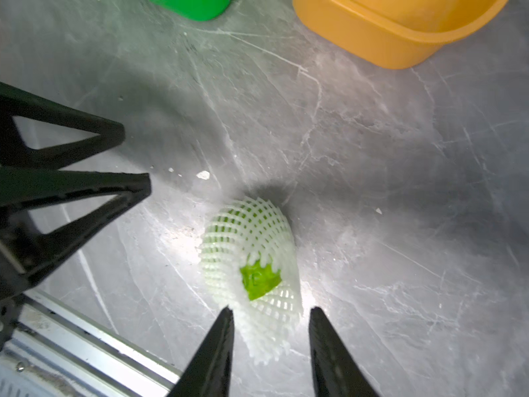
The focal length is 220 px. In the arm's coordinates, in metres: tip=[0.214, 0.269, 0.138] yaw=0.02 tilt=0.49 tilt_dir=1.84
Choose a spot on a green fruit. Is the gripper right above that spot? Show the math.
Green fruit: pixel (260, 279)
Spot straight below the gripper: (278, 264)
Gap right in the picture ~ -0.012 m
Gap up in the picture ~ -0.008 m
Picture right, in the arm's axes = (cos(yaw), sin(yaw)) = (cos(0.02), sin(0.02)) = (1.000, 0.020)
Picture up, in the arm's axes = (-sin(yaw), cos(yaw)) = (-0.020, 1.000)
Move = gap right * picture right + gap up * picture up = -0.012 * (1.000, 0.020) + (-0.008) * (-0.020, 1.000) = (-0.012, -0.008) m
Goal = tip + move = (0.214, 0.269) + (-0.012, -0.008) = (0.202, 0.261) m
Length of the move = sqrt((-0.012)**2 + (-0.008)**2) = 0.014 m
Lined up (within 0.02 m)? 0.014 < 0.02, so yes
